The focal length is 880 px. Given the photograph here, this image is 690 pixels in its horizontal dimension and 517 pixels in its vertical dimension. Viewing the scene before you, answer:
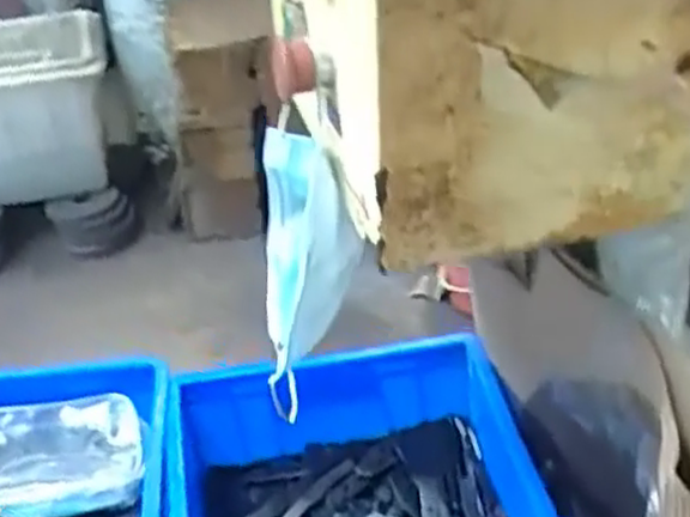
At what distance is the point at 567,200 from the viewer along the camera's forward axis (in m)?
0.482

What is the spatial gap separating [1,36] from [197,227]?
698mm

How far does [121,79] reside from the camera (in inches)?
100.14

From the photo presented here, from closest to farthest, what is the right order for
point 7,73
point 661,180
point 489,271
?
point 661,180, point 489,271, point 7,73

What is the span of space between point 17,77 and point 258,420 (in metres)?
1.526

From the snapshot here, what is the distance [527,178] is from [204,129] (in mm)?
1755

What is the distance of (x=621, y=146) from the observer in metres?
0.474

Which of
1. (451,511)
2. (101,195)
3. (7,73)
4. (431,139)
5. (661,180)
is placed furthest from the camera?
(101,195)

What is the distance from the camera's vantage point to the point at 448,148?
1.484 ft

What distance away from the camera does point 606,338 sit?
0.648m

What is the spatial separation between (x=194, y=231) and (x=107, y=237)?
229 millimetres

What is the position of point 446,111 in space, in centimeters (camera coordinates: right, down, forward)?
(5.0, -7.3, 43.9)

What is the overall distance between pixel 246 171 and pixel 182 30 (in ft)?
1.397

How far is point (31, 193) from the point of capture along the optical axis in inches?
90.58

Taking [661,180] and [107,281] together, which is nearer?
[661,180]

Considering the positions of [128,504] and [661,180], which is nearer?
[661,180]

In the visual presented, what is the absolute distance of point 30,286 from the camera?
7.333 ft

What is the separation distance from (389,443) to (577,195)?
1.410 feet

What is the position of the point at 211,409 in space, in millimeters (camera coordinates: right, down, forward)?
(-136, 154, 892)

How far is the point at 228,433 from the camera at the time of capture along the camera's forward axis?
0.914 m

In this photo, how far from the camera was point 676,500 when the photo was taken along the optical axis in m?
0.488

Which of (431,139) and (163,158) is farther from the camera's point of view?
(163,158)

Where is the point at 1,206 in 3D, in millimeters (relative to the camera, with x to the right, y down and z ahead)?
(-897, -136, 2263)
